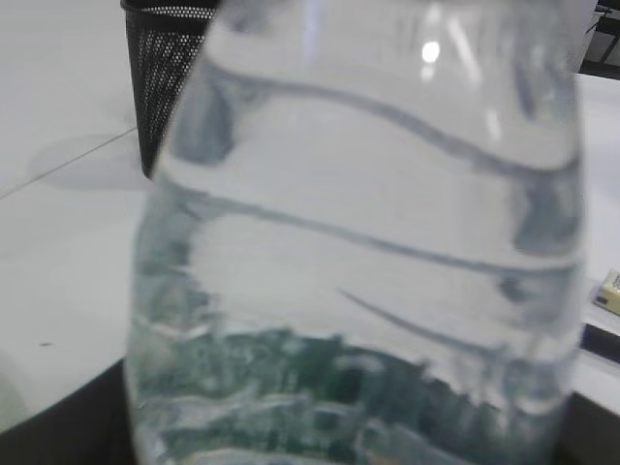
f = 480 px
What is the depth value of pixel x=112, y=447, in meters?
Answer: About 0.071 m from the camera.
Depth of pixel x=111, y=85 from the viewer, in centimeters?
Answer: 45.0 cm from the camera.
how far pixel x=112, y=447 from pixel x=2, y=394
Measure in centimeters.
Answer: 13.7 cm
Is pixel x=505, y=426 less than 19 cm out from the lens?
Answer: yes
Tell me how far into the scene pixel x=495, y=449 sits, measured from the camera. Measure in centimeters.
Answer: About 8.5 cm from the camera.
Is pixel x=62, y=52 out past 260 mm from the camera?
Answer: yes
